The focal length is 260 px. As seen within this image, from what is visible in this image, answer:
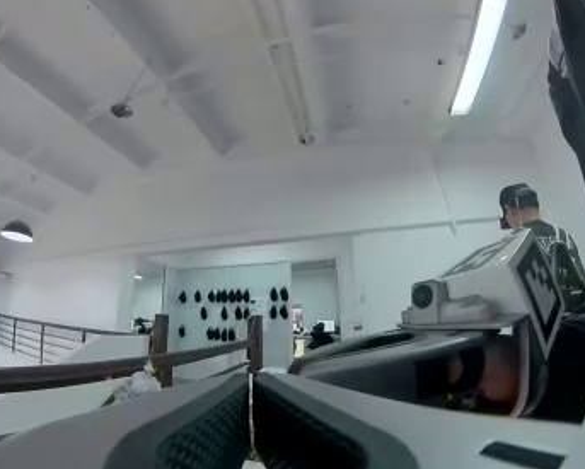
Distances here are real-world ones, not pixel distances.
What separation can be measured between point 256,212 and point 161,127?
1785mm

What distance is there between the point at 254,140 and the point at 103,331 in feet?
12.623

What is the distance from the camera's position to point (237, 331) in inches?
187.78

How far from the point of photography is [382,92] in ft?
8.868

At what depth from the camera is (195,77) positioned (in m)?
2.470

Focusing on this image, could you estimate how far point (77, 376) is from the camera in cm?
66.8

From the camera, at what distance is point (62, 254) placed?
370.0 centimetres

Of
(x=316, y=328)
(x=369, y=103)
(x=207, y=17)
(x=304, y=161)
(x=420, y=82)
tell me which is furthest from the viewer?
(x=316, y=328)

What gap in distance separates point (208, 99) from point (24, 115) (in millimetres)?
2647

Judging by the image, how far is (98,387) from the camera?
6.429 feet

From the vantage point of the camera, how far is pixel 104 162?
3.533m

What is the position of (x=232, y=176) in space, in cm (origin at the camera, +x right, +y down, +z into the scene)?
(-81.3, -81.6, 347.3)

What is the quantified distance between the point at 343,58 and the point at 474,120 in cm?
192.8

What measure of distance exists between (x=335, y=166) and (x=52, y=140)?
4.071m

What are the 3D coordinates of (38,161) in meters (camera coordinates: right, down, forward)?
(-4.011, -1.283, 2.892)

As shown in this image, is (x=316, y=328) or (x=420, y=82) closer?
(x=420, y=82)

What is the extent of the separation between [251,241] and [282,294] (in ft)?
6.712

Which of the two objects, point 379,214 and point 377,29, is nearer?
point 377,29

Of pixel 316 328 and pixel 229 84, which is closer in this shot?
pixel 229 84

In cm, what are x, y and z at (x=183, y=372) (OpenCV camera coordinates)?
(-185.9, 244.2, 387.9)

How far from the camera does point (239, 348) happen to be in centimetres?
223.3

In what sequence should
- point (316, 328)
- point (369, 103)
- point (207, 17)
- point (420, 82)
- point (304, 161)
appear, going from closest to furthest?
point (207, 17) < point (420, 82) < point (369, 103) < point (304, 161) < point (316, 328)

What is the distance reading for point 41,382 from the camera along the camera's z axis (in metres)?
0.524
